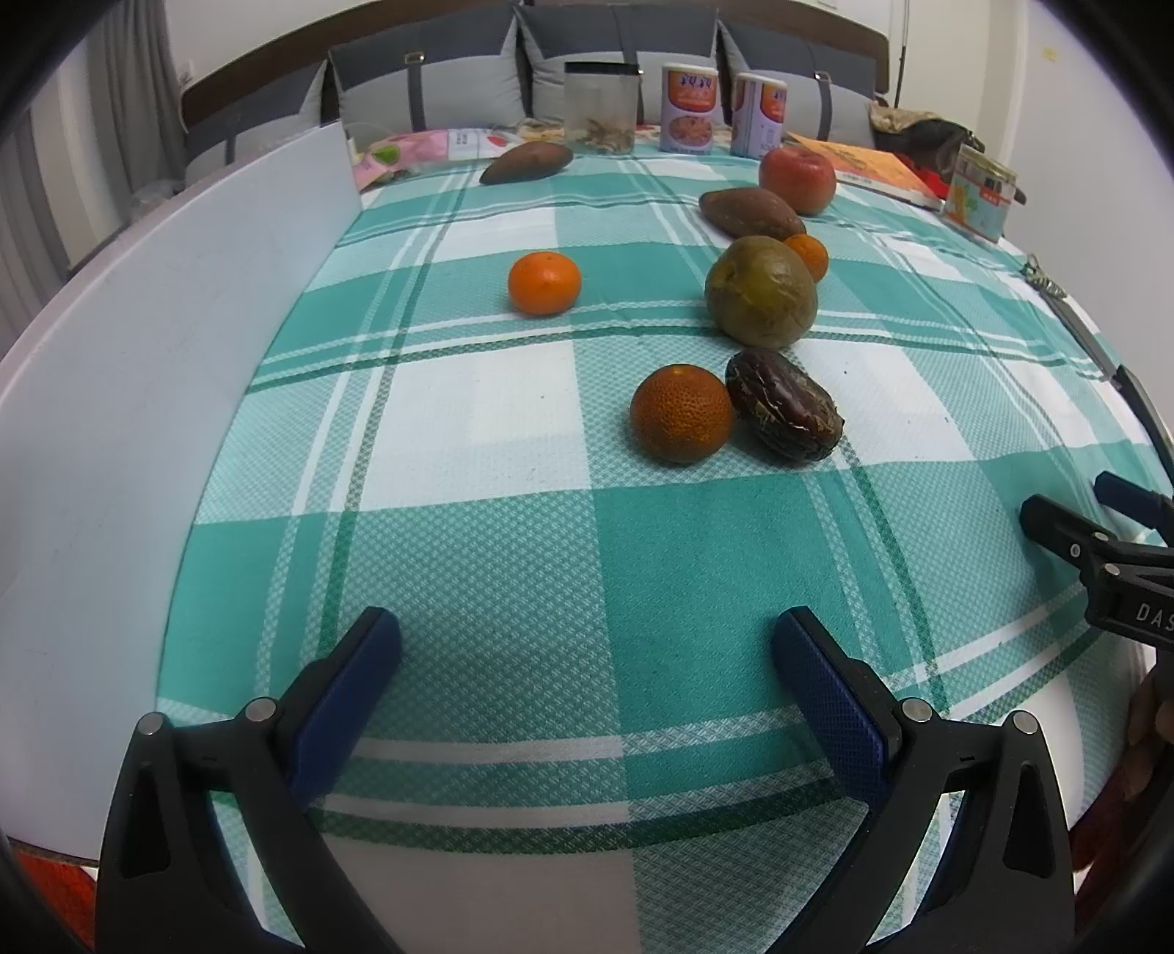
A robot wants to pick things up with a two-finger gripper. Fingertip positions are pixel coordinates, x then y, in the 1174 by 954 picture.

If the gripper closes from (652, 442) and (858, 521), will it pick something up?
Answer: No

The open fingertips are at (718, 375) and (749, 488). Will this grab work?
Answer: Yes

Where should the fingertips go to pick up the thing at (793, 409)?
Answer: [[720, 356], [740, 522]]

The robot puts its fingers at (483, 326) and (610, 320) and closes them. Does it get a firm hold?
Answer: No

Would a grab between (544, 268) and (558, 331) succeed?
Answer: Yes

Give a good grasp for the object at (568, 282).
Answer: [[487, 302], [605, 293]]

